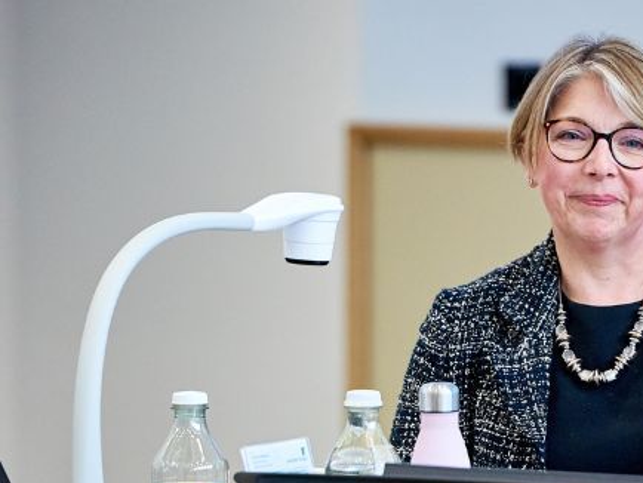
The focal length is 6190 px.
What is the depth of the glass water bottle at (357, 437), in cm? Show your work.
Endpoints: (362, 389), (362, 474)
Physical size: about 8.3 cm
Size in pixels = 474 - 389 = 85 px
Depth = focal length * physical size / size in pixels = 6190 * 8.3 / 85 = 604.4 cm
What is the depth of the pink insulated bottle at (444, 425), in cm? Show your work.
Endpoints: (440, 381), (440, 466)
Physical size: about 8.1 cm
Size in pixels = 466 - 381 = 85 px
Depth = focal length * physical size / size in pixels = 6190 * 8.1 / 85 = 589.9 cm
